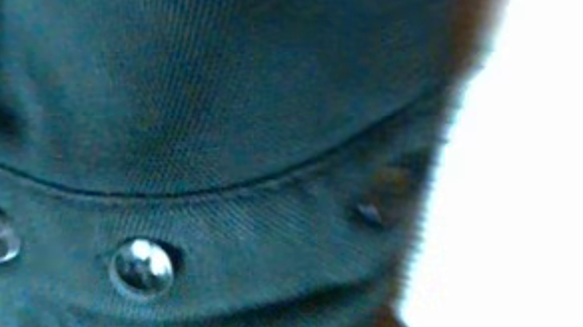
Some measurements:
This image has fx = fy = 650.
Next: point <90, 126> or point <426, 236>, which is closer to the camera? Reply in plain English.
Depth-wise, of point <90, 126> and point <426, 236>, the nearer is point <90, 126>.
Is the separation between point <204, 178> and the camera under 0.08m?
nope
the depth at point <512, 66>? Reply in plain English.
Measured from the camera, point <512, 66> is 0.140m away.
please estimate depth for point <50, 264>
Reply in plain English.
The z-distance from the camera to point <50, 264> is 0.137m.
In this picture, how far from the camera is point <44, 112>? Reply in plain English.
Relative to the camera, point <44, 112> sits at a depth of 0.122m.
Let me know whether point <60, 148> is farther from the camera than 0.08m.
yep
